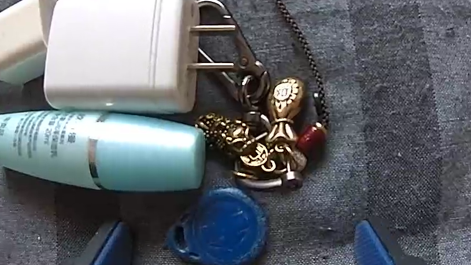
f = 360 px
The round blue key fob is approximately 28mm in width.
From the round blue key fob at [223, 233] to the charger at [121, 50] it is 66mm.
